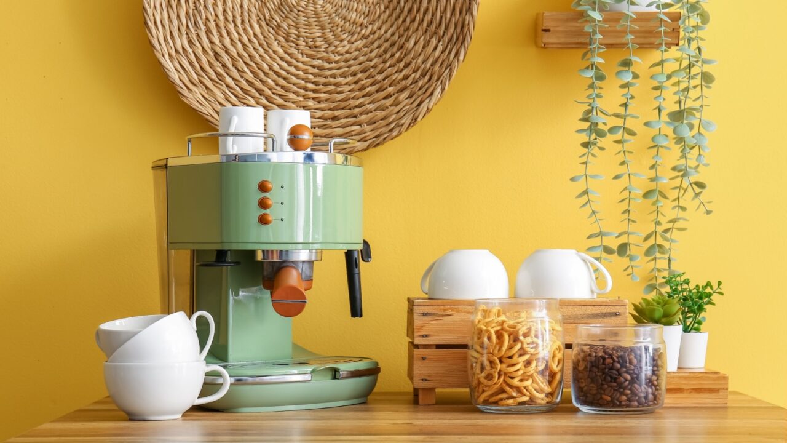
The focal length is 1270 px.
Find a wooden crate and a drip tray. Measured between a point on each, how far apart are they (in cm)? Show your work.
Wooden crate: at (454, 336), depth ≈ 152.4 cm
Drip tray: at (294, 384), depth ≈ 147.0 cm
Gap in the image plane ≈ 19.6 cm
Depth gap = 152.4 - 147.0 = 5.4 cm
Distance = √(gap in the image plane² + depth gap²) = √(19.6² + 5.4²) = 20.3 cm
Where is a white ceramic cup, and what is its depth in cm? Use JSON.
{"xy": [159, 387], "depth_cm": 140.3}
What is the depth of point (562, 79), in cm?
174.3
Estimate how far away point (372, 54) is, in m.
1.721
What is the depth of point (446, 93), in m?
1.748
